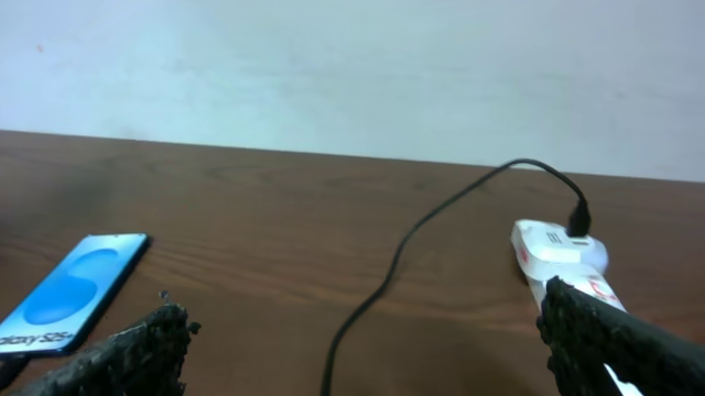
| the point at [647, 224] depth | 45.3 centimeters. |
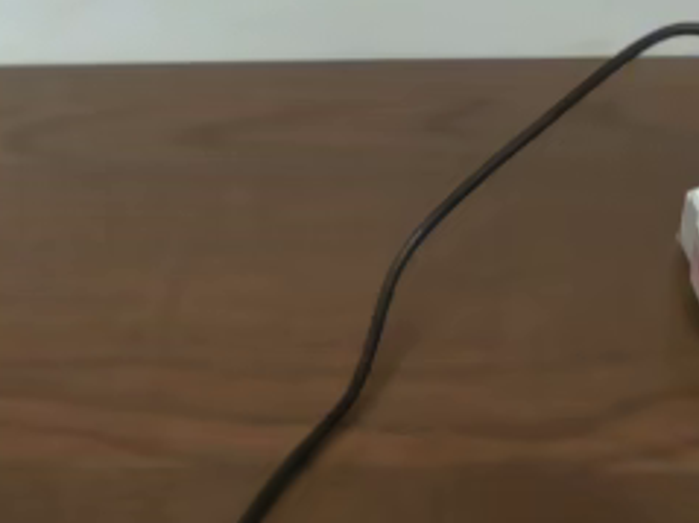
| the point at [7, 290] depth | 42.1 centimeters. |
